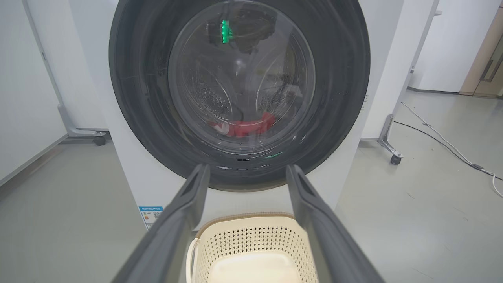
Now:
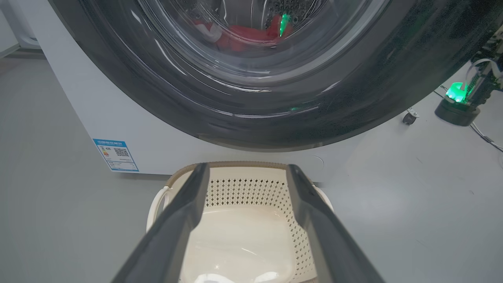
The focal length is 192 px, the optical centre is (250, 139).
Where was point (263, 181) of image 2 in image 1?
[269, 228]
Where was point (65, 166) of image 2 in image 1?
[108, 230]
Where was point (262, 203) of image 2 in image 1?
[272, 249]
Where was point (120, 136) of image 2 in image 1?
[159, 201]
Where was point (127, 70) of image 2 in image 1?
[173, 157]
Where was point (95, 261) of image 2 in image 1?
out of view
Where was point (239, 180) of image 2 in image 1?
[250, 229]
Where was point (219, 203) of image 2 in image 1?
[235, 252]
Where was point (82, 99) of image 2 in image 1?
[136, 177]
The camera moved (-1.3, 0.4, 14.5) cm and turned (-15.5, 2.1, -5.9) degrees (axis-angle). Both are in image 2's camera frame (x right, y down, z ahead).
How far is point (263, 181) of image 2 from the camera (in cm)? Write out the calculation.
Match in image 1: (269, 228)
Lens distortion: small
With the camera's turn undone = (269, 228) rotated by (15.5, -2.1, 5.9) degrees = (255, 172)
Shift in y = 172 - 181 = -9 px, too small to triangulate
Depth by eye: about 40.8 cm
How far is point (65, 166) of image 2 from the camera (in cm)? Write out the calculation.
Match in image 1: (108, 230)
Lens distortion: too large to triangulate
Depth by eye: about 46.2 cm
